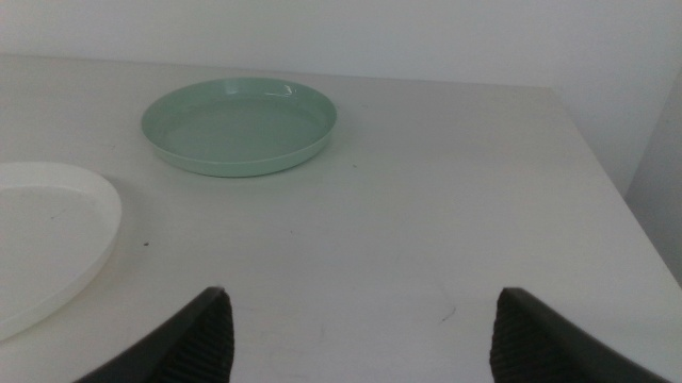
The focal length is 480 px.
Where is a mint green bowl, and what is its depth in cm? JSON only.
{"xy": [240, 126], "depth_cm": 48.6}
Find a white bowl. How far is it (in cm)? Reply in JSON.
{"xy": [44, 239], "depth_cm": 33.8}
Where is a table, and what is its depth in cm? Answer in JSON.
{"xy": [448, 213], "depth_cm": 38.4}
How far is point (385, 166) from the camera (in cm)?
43.7
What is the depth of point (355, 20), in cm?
57.6
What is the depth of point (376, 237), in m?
0.356
